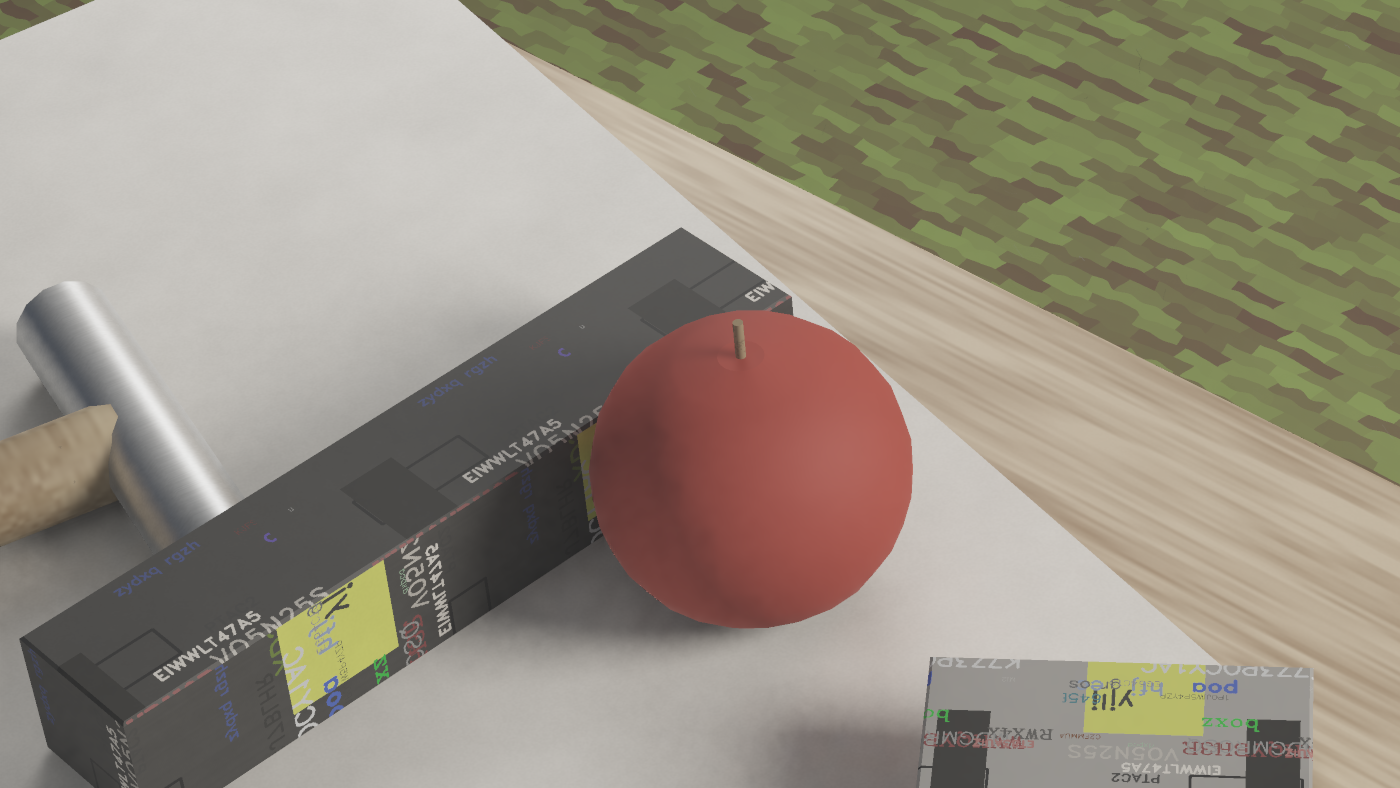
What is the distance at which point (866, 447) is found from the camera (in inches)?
36.60

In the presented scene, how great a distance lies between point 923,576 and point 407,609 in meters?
0.127

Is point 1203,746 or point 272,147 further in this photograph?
point 272,147

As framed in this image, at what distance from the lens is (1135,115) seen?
2164 millimetres

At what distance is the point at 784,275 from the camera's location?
42.11 inches

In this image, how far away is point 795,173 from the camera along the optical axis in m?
2.149

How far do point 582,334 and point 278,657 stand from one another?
0.123 metres

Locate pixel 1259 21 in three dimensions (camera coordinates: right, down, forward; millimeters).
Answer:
(312, -208, 2221)

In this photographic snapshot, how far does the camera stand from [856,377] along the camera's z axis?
93.8 centimetres

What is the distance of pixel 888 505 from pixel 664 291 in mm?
103

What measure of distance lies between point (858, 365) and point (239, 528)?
15.3cm

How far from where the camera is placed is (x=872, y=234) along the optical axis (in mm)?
1080

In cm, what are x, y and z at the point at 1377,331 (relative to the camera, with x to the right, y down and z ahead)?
(34.2, -3.2, 201.2)

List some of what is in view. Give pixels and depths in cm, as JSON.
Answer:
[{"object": "hammer", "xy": [104, 430], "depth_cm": 100.4}]

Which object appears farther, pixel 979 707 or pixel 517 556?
pixel 517 556

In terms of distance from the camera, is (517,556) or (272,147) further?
(272,147)

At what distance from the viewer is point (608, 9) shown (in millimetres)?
2279

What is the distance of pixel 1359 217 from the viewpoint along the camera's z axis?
2083mm
